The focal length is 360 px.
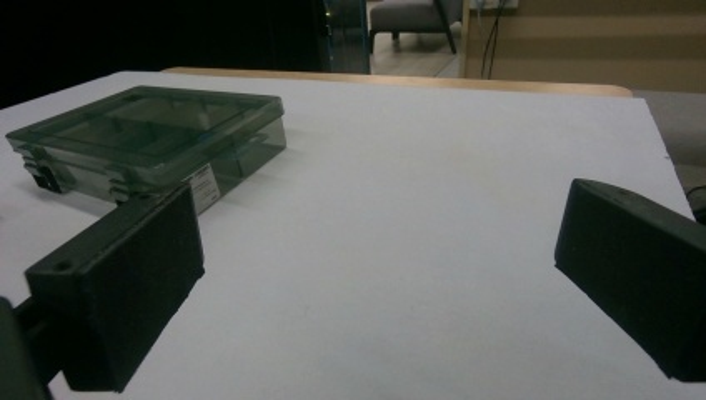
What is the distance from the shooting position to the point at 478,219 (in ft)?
0.738

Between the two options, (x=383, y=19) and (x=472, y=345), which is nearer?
(x=472, y=345)

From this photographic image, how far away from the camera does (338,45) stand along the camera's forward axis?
5.914ft

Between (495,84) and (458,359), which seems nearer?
(458,359)

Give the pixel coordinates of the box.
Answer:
(154, 139)

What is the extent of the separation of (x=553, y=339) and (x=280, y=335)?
0.121m

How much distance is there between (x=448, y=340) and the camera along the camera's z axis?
0.158 m

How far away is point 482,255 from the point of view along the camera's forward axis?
0.199 meters

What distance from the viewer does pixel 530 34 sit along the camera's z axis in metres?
1.338

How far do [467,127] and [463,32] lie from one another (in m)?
1.316

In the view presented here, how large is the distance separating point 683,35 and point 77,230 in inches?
63.94

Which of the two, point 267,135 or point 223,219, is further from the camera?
point 267,135

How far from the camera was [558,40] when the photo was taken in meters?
1.308

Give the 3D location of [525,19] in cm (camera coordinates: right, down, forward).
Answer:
(63.5, -66.2, 132.0)

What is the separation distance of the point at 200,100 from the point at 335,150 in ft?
0.488

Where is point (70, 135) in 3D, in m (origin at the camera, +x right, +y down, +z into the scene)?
(-0.236, -0.053, 0.301)

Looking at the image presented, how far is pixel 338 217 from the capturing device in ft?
0.794

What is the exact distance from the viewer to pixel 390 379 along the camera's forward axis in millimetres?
146
